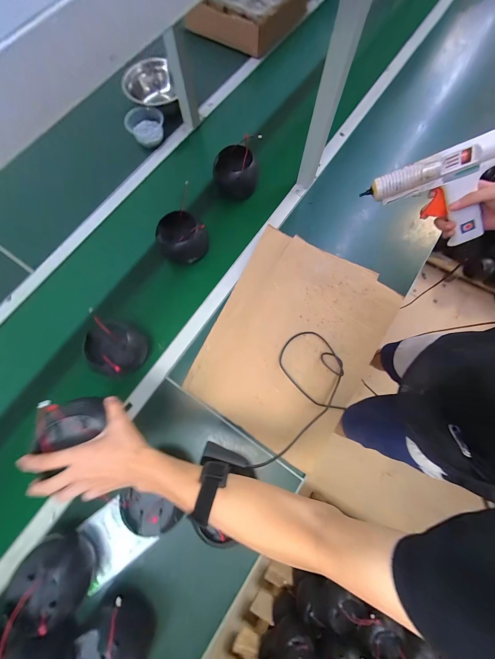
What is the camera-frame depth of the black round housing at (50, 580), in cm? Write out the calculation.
Edge pixels: (91, 543), (16, 626)
Real size across the view ≈ 20.9 cm
Apparent size = sqrt((91 - 16)^2 + (626 - 543)^2) = 112 px
Focal length ≈ 220 px
Depth = focal length * real size / apparent size = 220 * 20.9 / 112 = 41.1 cm
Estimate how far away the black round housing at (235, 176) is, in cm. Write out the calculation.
Edge pixels: (235, 144), (235, 201)
Real size across the view ≈ 16.5 cm
Apparent size = 201 - 144 = 57 px
Depth = focal length * real size / apparent size = 220 * 16.5 / 57 = 63.7 cm
